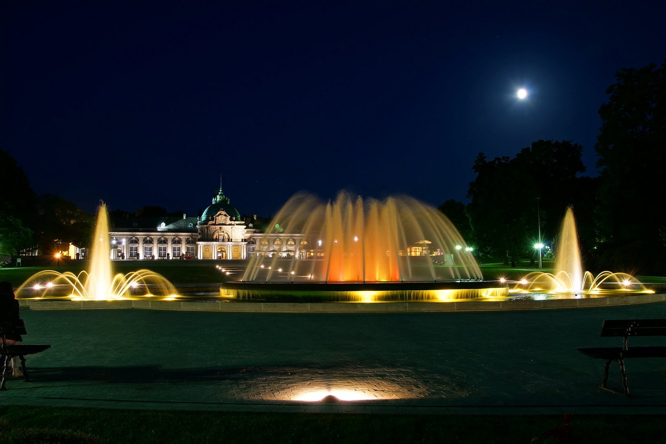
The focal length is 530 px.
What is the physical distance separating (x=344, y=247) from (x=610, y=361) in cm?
1680

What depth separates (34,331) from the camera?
43.8ft

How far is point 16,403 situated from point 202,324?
26.3 ft

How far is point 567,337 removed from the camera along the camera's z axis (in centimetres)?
1209

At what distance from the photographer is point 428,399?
6.96 m

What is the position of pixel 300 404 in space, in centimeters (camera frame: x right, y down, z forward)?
(-41, 227, 657)

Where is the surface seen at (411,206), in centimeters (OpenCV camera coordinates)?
(376, -74, 2531)

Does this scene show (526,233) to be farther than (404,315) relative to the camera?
Yes

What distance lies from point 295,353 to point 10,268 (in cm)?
5603

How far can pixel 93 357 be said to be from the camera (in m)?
9.84

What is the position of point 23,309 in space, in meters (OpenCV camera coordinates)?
(-10.53, 2.98, 18.00)

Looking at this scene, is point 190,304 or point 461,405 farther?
point 190,304

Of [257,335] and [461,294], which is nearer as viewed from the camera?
[257,335]

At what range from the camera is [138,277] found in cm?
3769

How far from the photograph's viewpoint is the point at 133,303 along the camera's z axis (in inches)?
736

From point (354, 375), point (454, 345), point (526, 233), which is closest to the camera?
point (354, 375)

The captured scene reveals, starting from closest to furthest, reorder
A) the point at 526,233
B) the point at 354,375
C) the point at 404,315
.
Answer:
the point at 354,375 → the point at 404,315 → the point at 526,233

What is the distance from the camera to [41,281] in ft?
124

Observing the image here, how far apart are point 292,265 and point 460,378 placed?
5854 centimetres

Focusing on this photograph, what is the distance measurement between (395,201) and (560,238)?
137 feet

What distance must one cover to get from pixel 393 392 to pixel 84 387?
4.38m

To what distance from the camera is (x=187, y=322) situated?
14.9 m

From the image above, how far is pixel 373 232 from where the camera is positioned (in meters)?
24.3
